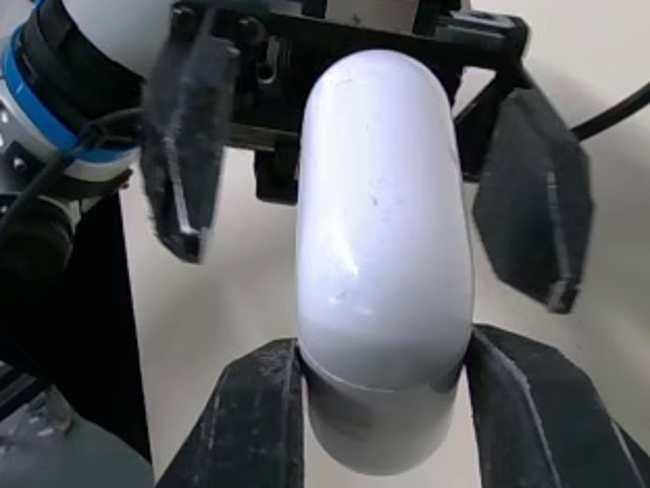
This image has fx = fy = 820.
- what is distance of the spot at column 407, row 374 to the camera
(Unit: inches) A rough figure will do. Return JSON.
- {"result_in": 3}
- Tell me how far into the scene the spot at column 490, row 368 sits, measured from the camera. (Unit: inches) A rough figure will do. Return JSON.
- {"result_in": 3}
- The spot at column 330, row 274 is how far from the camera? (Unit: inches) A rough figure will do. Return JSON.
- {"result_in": 4}
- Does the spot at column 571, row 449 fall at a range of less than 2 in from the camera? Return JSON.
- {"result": false}
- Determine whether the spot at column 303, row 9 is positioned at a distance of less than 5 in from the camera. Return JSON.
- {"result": false}
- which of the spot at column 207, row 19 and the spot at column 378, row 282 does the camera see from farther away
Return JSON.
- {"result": "spot at column 207, row 19"}
